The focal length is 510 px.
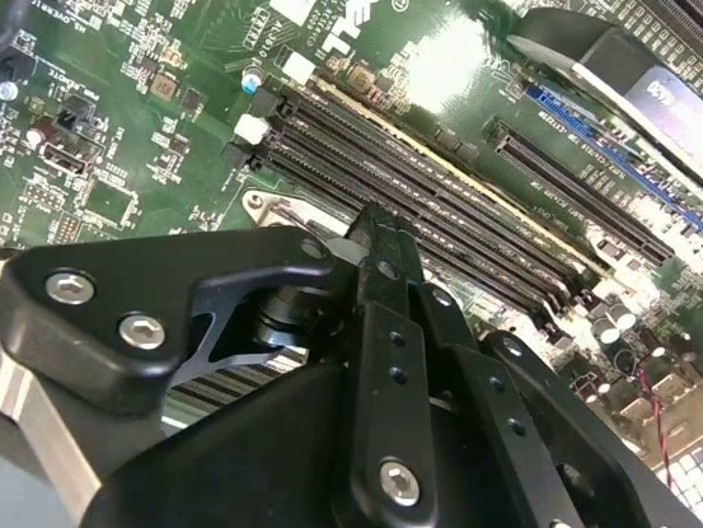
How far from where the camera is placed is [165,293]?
7.8 cm

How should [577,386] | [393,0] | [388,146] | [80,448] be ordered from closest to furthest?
[80,448], [393,0], [388,146], [577,386]

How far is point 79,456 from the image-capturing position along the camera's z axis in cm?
6.2

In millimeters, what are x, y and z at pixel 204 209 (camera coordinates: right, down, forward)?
(-55, -20, 187)

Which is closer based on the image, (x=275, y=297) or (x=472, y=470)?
(x=472, y=470)

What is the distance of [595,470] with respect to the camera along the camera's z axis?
92 mm

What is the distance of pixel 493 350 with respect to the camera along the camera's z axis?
0.375 feet

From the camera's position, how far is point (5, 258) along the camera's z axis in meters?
0.188

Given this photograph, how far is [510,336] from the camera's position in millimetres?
123

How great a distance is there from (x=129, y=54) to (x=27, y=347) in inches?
4.83

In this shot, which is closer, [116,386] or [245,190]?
[116,386]

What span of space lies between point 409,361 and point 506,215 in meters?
0.120

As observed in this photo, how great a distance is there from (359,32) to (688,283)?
17.3cm

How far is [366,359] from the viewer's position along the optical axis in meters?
0.083

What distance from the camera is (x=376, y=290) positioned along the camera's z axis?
111 mm

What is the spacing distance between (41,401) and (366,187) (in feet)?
0.433

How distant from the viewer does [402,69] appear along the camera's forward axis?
163mm

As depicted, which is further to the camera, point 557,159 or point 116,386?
point 557,159

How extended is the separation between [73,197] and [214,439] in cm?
15.3

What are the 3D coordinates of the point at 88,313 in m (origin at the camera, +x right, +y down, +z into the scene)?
(-0.036, 0.007, 0.068)

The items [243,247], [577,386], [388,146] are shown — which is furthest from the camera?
[577,386]

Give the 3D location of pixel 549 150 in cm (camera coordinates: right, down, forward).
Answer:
(7.1, -4.0, 18.0)
